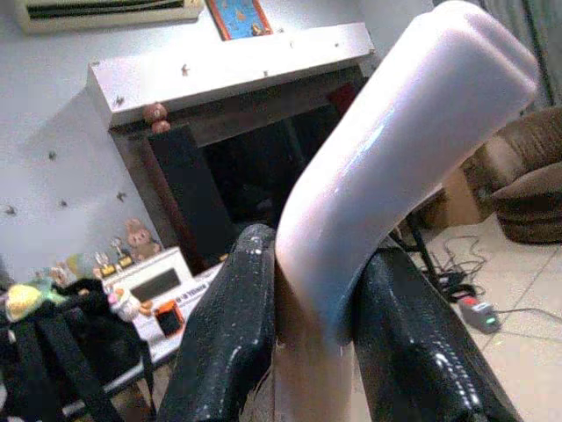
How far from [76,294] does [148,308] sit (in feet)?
0.608

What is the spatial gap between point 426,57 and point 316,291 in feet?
0.162

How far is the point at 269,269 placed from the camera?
0.233ft

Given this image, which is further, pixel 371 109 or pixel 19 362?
pixel 19 362

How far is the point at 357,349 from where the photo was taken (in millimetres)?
78

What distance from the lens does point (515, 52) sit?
0.064 m

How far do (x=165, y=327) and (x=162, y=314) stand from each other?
3.8 cm

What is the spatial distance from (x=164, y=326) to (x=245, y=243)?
3.439 ft

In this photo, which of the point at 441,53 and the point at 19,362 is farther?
the point at 19,362

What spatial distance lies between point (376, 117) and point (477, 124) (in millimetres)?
18

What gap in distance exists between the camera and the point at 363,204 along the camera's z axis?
0.224 ft

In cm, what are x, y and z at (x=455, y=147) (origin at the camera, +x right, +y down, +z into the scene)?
(3.2, -1.1, 6.6)

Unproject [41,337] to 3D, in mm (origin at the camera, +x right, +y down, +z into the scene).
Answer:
(-504, 275, 752)

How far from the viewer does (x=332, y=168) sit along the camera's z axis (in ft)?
0.232

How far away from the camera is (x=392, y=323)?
62mm

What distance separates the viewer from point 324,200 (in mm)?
70

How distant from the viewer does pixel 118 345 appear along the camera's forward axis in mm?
884

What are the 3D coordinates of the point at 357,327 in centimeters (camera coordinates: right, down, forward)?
(1.7, 2.6, 7.7)

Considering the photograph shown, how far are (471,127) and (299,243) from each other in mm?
39

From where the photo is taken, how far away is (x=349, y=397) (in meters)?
0.090
